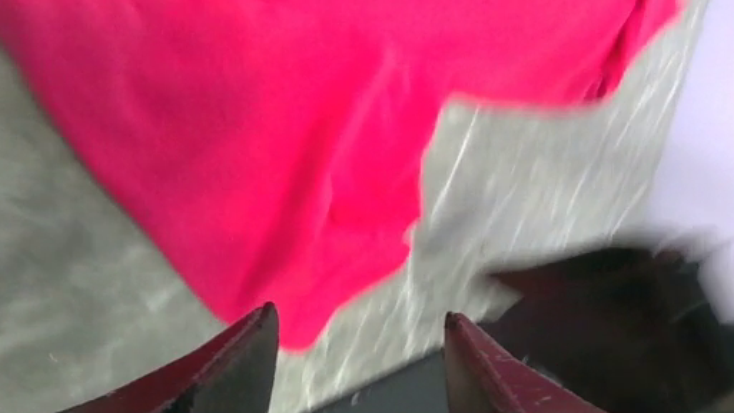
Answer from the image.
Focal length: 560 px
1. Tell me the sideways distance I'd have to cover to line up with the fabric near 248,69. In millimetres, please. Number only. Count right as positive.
-45
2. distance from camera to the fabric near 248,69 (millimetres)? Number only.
209
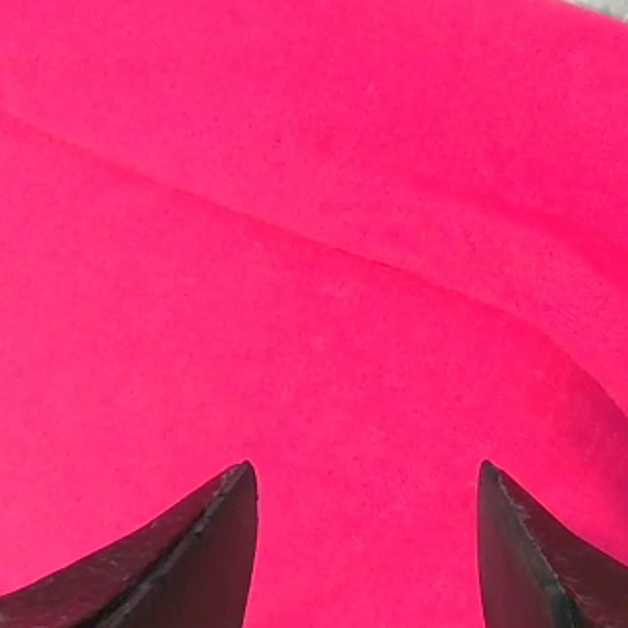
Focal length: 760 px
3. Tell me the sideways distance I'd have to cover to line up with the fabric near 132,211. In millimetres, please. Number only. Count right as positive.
-76
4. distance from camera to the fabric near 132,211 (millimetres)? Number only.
236
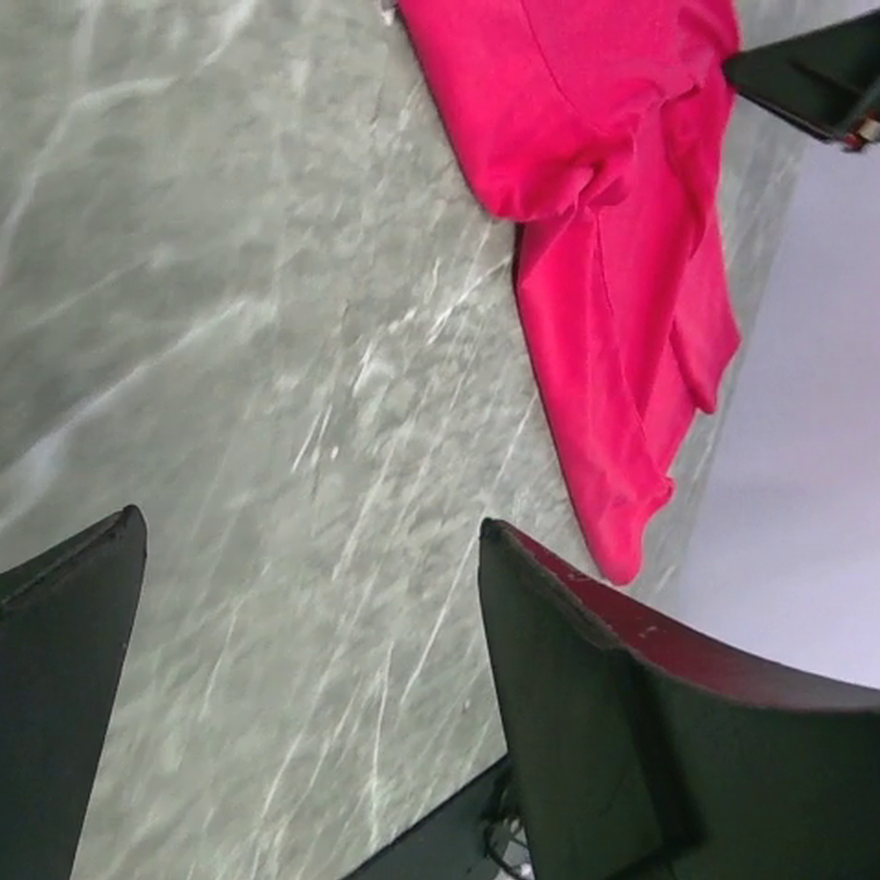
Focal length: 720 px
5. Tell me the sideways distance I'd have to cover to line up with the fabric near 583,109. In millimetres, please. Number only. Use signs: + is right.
116
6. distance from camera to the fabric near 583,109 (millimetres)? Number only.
330
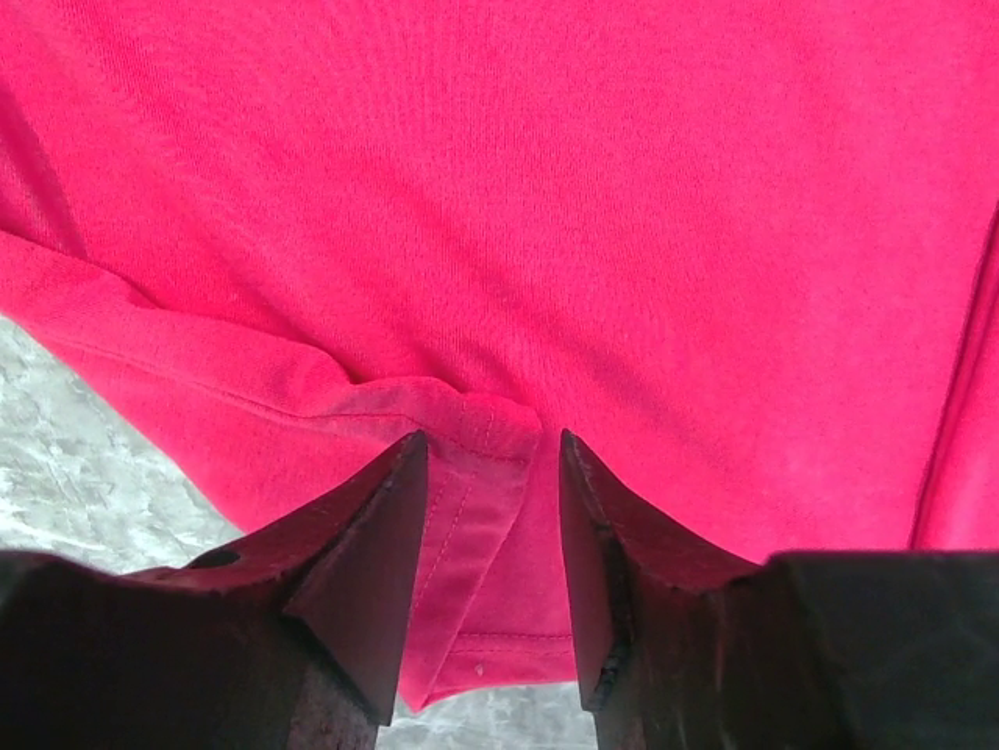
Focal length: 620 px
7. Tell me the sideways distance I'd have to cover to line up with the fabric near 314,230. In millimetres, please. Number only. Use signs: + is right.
-39
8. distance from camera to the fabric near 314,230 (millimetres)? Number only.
137
